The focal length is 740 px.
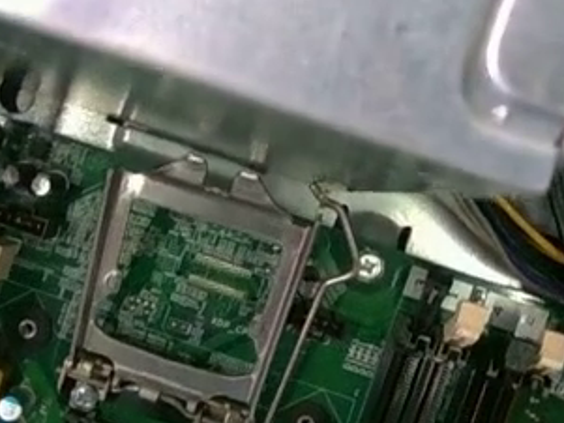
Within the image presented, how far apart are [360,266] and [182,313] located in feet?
0.154

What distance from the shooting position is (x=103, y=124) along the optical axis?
0.197 m

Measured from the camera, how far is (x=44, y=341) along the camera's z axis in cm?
18.9

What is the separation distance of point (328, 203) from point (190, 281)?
41 mm

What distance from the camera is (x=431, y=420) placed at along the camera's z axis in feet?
0.619

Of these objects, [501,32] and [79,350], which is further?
[79,350]

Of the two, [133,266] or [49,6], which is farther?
[133,266]

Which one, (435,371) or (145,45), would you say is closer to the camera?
(145,45)

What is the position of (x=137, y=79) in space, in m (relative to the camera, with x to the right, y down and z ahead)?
(-0.012, -0.011, 0.059)

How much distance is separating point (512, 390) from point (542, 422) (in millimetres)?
15

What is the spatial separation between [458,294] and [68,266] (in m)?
0.099

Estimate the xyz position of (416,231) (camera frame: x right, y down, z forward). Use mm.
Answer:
(36, 5, 200)

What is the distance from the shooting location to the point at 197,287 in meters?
0.190

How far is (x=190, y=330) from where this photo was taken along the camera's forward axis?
0.191m

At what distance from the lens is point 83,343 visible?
0.183m

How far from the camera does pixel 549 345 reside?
0.173 metres

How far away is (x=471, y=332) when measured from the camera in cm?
17.3

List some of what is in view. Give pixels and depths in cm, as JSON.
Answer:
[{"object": "load plate", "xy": [102, 300], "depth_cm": 18.7}]
